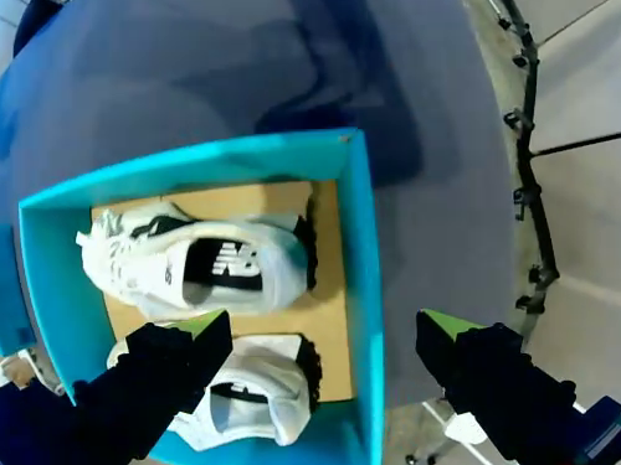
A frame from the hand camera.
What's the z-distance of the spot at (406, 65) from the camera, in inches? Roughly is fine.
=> 10 inches
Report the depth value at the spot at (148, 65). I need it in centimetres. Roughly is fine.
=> 27 centimetres
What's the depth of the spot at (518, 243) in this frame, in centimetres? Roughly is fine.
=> 102 centimetres
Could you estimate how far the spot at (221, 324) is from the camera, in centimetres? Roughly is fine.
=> 10 centimetres
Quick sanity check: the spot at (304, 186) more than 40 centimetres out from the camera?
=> no
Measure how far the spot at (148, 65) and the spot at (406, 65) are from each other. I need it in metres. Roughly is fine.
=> 0.37 metres
